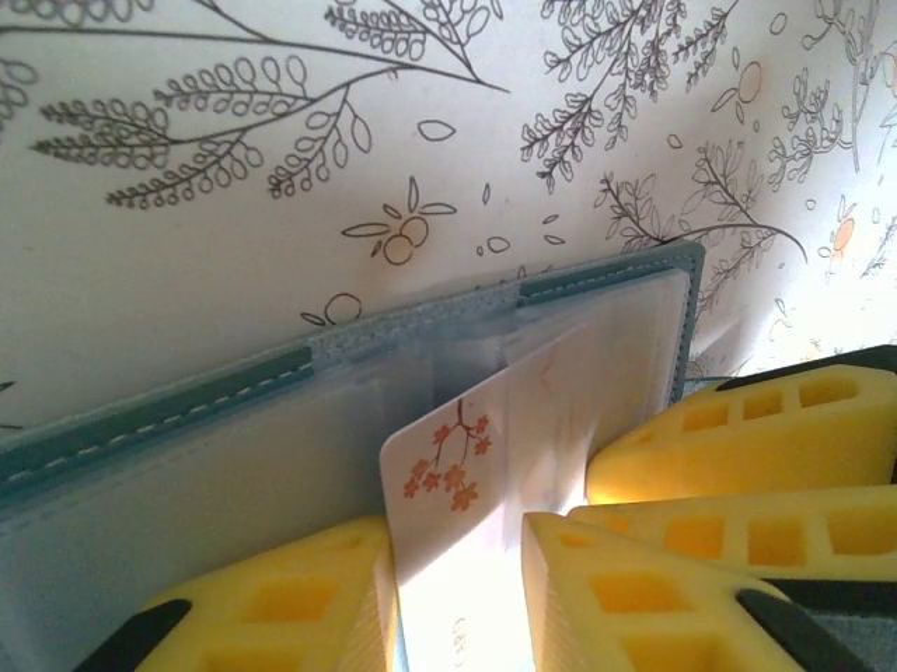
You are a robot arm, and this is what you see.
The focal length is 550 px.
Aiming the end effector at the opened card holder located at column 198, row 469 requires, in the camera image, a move up.
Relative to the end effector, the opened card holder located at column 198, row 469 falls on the left.
